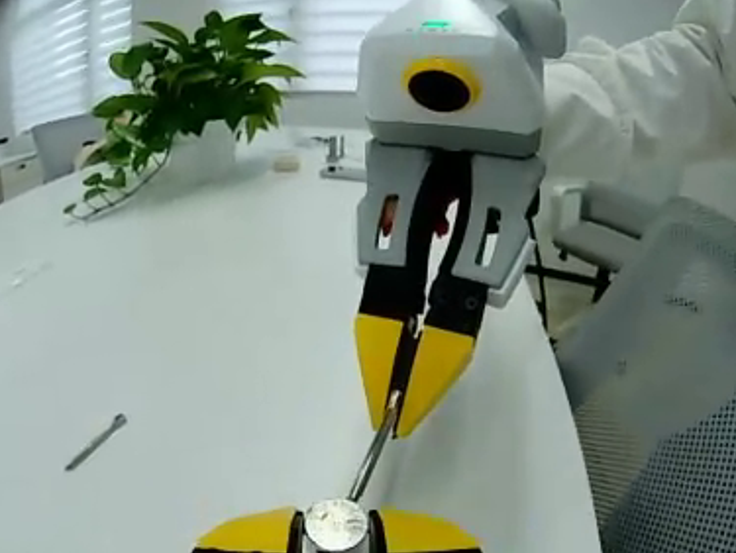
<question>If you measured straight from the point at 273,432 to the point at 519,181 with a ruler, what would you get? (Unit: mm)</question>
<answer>~184 mm</answer>
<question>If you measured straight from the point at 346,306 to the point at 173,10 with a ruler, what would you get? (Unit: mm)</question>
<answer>~2823 mm</answer>
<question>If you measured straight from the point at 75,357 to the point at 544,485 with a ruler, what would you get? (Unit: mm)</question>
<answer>~338 mm</answer>
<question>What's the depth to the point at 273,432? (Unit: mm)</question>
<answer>~221 mm</answer>
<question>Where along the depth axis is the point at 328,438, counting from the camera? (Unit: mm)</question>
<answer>~221 mm</answer>
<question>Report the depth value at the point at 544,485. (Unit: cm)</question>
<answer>~19.5 cm</answer>
